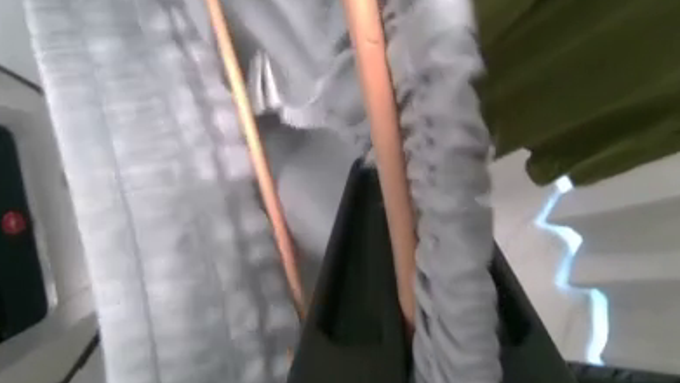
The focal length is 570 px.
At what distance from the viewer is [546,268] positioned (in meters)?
1.441

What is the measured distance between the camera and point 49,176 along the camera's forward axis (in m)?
0.779

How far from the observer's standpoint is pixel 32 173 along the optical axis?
767 millimetres

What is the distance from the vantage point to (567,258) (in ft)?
4.830

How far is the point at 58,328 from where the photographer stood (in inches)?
29.25

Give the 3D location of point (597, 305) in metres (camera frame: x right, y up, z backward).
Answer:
(0.676, -0.300, -1.459)

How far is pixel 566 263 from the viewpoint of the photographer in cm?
146.6

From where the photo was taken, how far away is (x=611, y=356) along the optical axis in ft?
4.663

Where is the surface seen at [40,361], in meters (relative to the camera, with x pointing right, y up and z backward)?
(-0.386, -0.219, -0.729)

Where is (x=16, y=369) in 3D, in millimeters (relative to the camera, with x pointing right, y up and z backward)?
(-409, -225, -714)

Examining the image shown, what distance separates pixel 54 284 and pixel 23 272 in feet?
0.135

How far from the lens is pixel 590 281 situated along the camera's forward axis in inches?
55.29

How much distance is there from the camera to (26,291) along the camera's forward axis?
2.412 feet
